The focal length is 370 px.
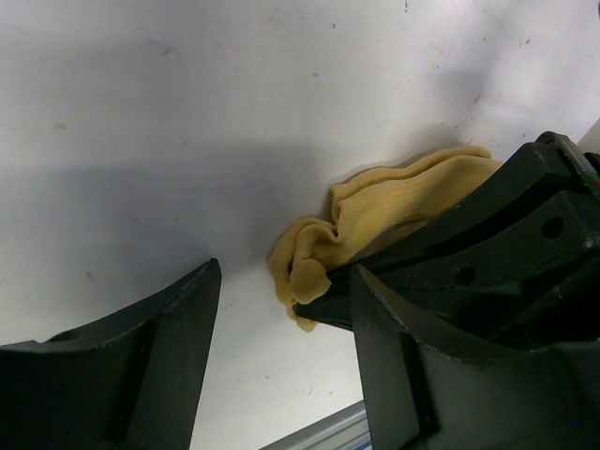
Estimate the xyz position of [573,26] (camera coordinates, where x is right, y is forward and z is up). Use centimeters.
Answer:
(16.1, 21.3, 11.7)

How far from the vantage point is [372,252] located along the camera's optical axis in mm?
180

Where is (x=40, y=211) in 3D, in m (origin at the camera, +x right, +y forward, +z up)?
(-0.075, 0.106, 0.005)

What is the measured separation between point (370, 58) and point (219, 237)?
93 mm

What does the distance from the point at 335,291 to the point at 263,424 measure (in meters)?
0.132

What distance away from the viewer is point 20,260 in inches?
4.31

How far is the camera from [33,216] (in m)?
0.106

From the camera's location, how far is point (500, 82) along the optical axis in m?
0.200

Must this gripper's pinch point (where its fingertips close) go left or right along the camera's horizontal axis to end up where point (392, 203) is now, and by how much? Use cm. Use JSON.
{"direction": "right", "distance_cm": 5.0}

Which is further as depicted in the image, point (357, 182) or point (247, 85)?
point (357, 182)

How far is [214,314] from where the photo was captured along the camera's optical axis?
140mm

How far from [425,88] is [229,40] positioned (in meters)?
0.099

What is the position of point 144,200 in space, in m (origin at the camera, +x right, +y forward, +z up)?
(-0.051, 0.122, 0.009)

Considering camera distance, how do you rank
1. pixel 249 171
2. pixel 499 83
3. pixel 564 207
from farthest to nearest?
pixel 499 83
pixel 249 171
pixel 564 207

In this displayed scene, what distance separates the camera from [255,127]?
13.1 cm

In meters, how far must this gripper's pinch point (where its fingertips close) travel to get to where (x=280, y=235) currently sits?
0.021

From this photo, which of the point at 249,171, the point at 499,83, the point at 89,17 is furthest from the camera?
the point at 499,83

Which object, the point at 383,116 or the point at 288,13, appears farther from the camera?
the point at 383,116

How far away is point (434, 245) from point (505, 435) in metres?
0.112

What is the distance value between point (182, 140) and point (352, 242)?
0.288 ft

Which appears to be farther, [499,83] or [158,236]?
[499,83]

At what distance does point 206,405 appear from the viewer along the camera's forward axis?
0.643ft

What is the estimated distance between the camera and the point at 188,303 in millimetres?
107

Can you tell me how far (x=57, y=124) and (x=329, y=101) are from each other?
92 millimetres

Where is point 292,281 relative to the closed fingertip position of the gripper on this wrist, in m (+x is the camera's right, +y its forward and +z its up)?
(0.003, 0.014, -0.006)

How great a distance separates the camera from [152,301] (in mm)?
100

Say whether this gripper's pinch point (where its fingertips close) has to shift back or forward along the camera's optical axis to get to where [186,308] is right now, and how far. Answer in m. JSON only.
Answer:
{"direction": "back", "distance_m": 0.044}
